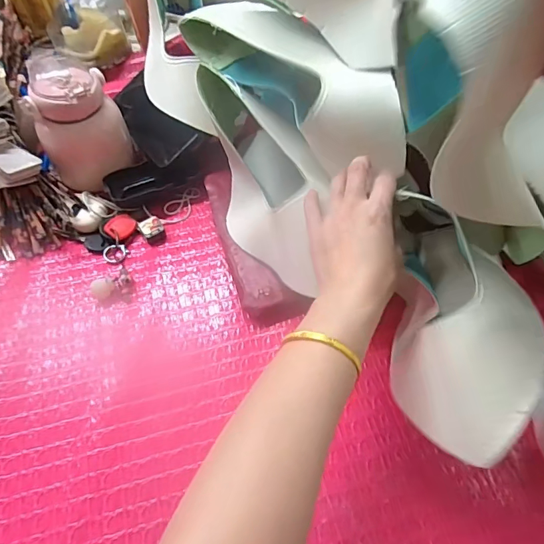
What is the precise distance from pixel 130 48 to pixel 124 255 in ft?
1.045

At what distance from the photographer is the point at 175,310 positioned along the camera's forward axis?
440 mm

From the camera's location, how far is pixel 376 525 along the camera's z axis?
338 mm

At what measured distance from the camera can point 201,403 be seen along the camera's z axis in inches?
15.43

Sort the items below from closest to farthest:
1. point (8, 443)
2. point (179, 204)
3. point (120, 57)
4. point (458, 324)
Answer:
point (458, 324) < point (8, 443) < point (179, 204) < point (120, 57)

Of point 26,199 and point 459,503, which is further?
point 26,199

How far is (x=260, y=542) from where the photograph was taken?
178 mm

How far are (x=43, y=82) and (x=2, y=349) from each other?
269mm

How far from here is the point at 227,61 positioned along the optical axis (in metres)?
0.429

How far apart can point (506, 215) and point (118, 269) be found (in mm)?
372

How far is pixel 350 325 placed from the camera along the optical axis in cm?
27.6

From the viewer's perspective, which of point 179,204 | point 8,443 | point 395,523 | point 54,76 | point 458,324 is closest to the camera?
point 458,324

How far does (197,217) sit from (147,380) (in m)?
0.197

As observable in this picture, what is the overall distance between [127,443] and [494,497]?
0.309 meters

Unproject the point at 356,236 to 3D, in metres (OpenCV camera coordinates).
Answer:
(0.061, -0.026, 0.312)

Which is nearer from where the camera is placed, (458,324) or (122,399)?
(458,324)

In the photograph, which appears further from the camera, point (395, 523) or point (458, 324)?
point (395, 523)

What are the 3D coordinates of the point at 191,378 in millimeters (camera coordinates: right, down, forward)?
(-75, 100, 403)

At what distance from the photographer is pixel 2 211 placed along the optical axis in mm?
478

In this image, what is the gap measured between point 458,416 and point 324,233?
0.159 metres

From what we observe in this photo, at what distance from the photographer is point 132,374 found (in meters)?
0.406

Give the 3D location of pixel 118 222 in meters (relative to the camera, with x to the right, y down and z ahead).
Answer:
(-0.173, -0.056, 0.484)

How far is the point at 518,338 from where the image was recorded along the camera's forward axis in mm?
279
